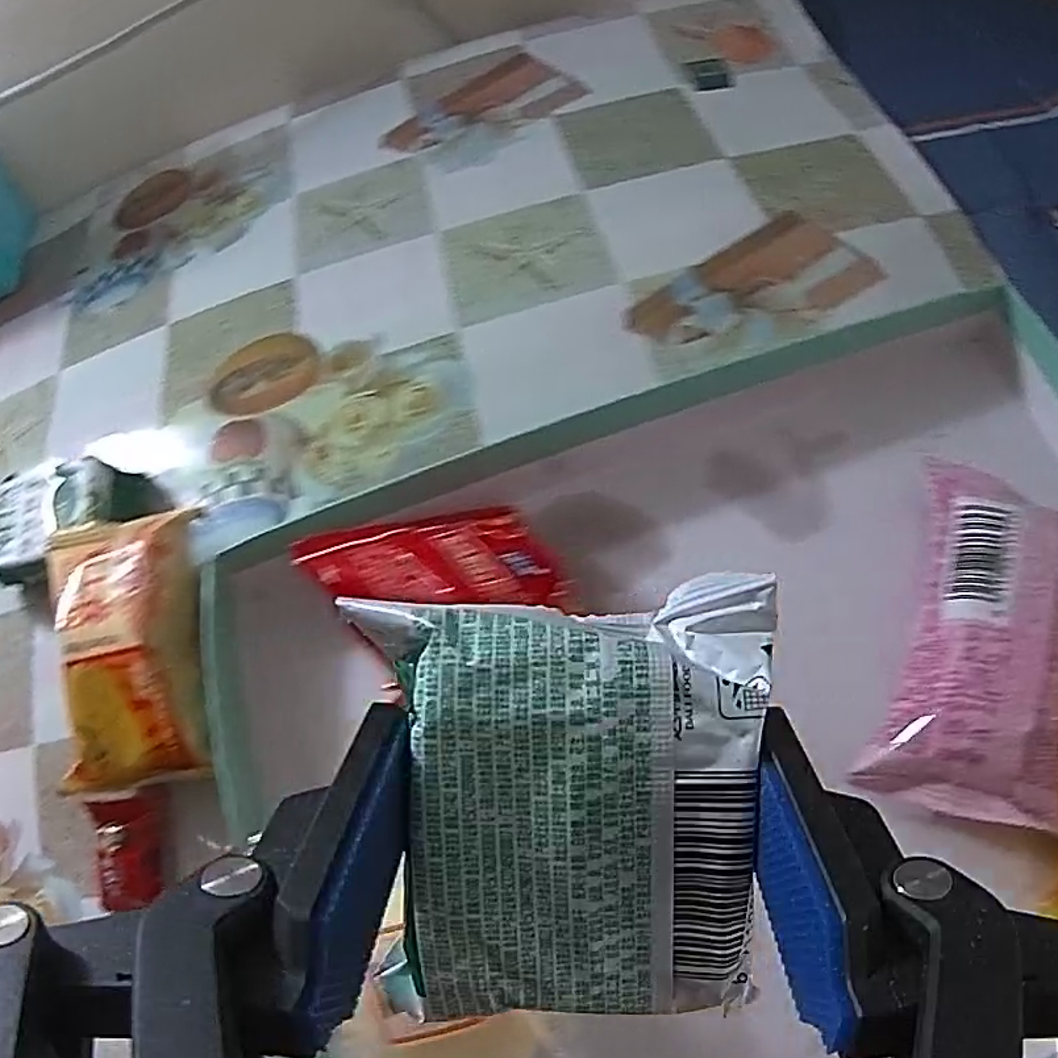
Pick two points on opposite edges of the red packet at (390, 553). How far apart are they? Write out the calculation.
True size ≈ 7.9 cm
Edge pixels: (291, 550), (556, 560)
Size in pixels = √((556 − 291)² + (560 − 550)²) = 265 px
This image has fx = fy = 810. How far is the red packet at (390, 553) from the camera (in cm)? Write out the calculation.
Depth = focal length × true size ÷ size in pixels = 810 × 7.9 ÷ 265 = 24.1 cm
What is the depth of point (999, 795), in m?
0.18
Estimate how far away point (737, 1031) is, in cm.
18.5
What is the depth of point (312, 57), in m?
0.39
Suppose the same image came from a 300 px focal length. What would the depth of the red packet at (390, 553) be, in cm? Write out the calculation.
Depth = focal length × true size ÷ size in pixels = 300 × 7.9 ÷ 265 = 8.9 cm
